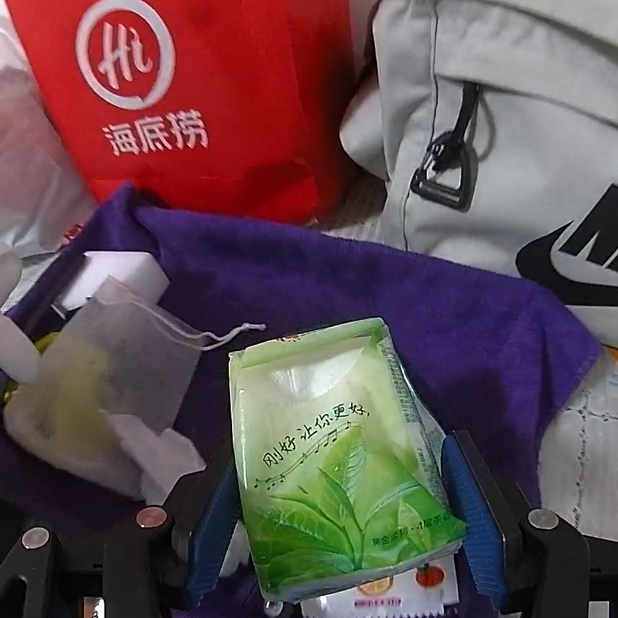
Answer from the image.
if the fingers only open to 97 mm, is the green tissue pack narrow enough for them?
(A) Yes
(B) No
(A)
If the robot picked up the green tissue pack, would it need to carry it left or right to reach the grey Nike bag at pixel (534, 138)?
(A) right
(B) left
(A)
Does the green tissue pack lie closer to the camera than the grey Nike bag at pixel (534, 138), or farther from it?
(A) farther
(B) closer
(B)
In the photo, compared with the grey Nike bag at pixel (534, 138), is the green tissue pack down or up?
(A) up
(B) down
(B)
